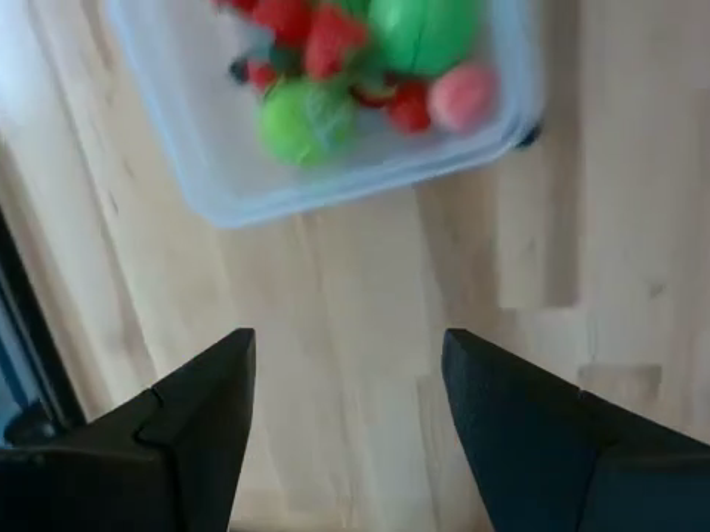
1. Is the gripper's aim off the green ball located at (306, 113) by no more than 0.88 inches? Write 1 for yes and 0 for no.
0
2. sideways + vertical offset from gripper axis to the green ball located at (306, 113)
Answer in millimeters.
left 15 millimeters, then up 47 millimeters
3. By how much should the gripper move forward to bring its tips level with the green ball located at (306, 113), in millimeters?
165 millimeters
